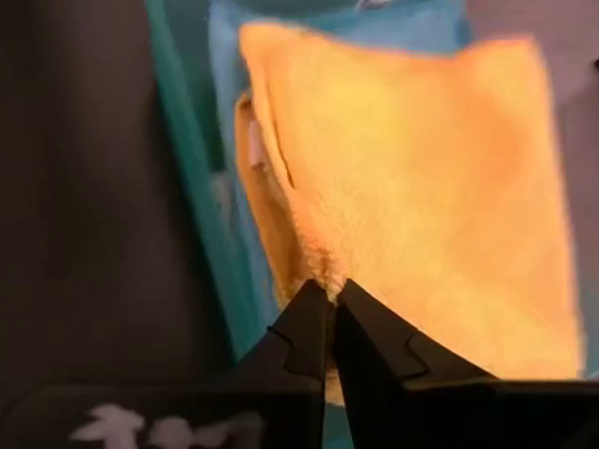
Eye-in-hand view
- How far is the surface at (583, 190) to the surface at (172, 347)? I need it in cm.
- 200.8 cm
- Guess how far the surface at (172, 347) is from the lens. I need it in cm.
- 19.3 cm
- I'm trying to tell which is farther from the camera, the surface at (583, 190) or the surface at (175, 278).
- the surface at (583, 190)
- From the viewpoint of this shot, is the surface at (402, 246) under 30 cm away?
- yes
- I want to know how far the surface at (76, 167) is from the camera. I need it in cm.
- 20.5 cm
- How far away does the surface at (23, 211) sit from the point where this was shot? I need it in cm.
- 18.9 cm
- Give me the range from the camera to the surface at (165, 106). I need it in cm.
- 22.7 cm
